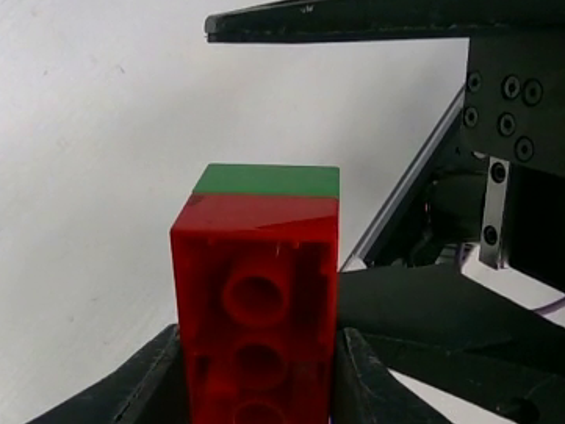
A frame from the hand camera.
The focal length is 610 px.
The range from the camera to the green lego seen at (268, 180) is 13.7 cm.
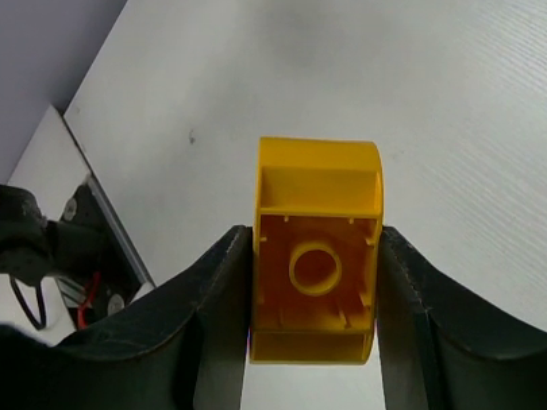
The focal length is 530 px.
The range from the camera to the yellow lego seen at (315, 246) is 13.0 cm.
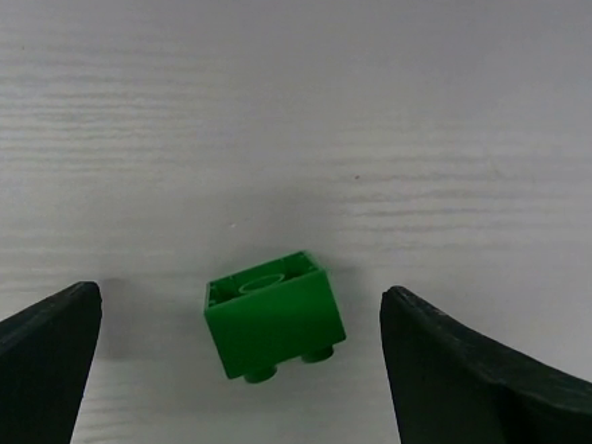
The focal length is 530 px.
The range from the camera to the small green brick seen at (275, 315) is 12.7 cm.
